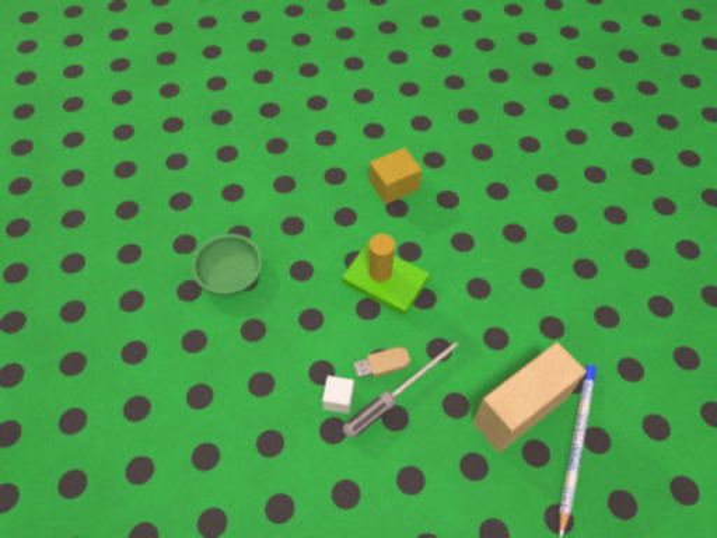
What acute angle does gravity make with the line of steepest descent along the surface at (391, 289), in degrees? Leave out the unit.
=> 89
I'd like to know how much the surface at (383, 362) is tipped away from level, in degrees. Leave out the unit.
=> 1
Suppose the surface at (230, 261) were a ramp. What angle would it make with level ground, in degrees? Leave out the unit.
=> 0
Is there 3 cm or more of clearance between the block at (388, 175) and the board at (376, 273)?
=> Yes
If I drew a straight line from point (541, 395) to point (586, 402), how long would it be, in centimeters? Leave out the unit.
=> 7
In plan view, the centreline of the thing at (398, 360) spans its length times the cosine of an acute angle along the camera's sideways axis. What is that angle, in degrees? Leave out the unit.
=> 17
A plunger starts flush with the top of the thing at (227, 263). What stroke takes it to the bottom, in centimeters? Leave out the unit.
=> 1
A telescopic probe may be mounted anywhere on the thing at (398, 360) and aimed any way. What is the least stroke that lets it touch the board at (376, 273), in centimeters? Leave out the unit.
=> 3
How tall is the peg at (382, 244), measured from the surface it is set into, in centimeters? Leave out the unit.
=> 4
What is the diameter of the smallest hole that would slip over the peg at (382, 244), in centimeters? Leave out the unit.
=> 2
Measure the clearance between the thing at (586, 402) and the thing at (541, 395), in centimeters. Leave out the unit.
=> 1
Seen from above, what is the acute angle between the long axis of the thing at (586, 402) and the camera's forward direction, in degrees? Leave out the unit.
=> 19
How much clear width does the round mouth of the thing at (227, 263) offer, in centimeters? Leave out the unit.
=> 5
